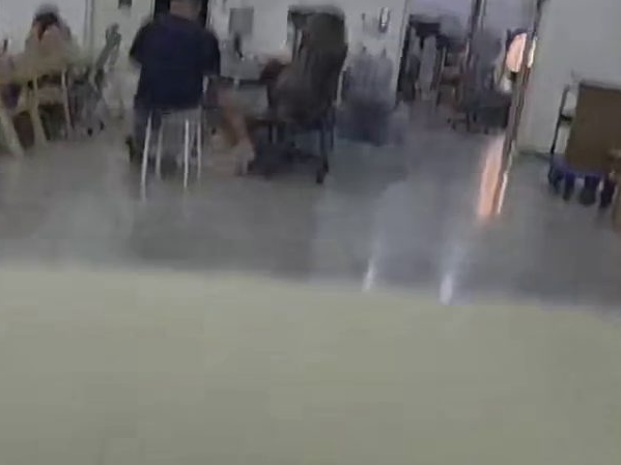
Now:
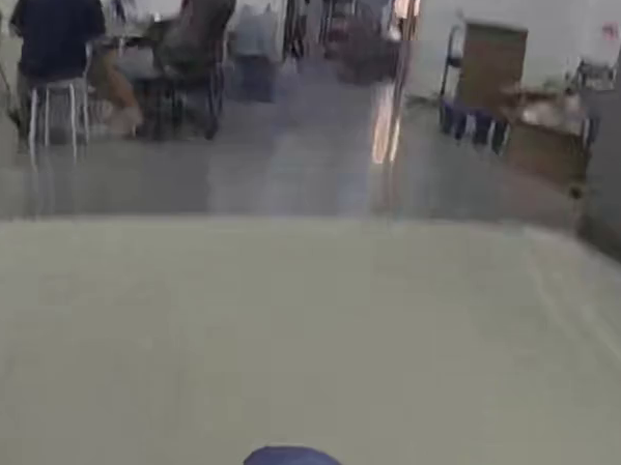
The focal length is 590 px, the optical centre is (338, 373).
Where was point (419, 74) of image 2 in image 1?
[530, 127]
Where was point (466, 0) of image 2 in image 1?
[579, 59]
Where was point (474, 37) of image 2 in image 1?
[586, 97]
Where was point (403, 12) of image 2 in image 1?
[516, 64]
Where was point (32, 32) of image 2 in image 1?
[149, 68]
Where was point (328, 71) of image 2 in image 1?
[439, 118]
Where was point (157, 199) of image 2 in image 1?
[262, 240]
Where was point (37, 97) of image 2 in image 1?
[151, 127]
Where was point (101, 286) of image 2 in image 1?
[204, 349]
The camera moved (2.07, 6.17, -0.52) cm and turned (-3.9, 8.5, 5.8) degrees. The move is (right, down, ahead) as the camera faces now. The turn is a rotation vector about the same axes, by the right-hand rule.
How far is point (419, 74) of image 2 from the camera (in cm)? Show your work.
In image 1: (530, 127)
Lens distortion: too large to triangulate
Depth ≈ 678.1 cm
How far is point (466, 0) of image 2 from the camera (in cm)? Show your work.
In image 1: (579, 59)
Lens distortion: too large to triangulate
Depth ≈ 633.2 cm
